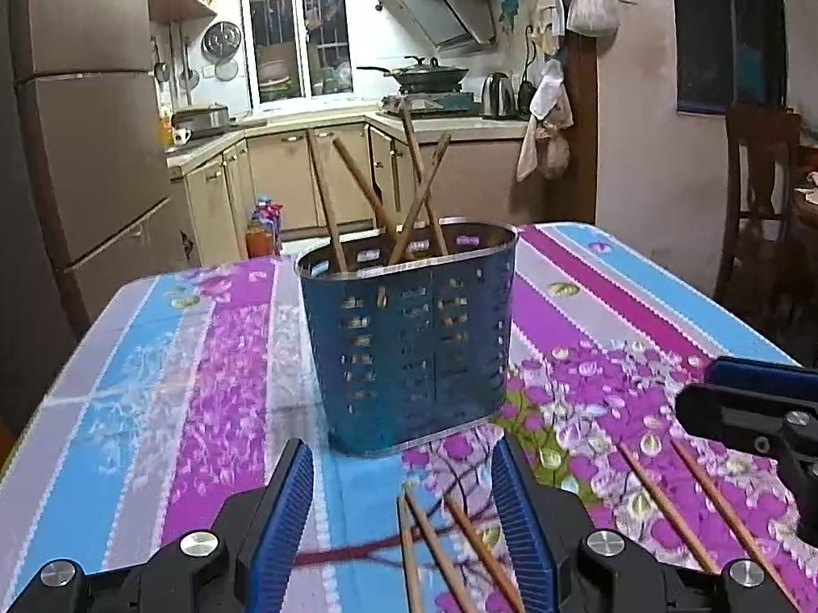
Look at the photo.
> Which is at less depth: the blue perforated utensil holder or the fridge?
The blue perforated utensil holder
> What's the minimum gripper opening that fits around the blue perforated utensil holder? Measure in meters.
0.137 metres
